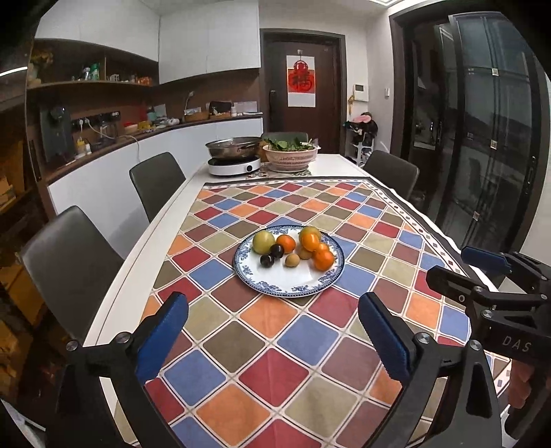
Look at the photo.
From the lens, pixel [360, 152] is about 2.06 m away.
Between pixel [251, 147] and pixel [331, 315], the lens is nearest to pixel [331, 315].
In terms of distance to the camera, between pixel [319, 130] and pixel [248, 104] the larger belongs to pixel [319, 130].
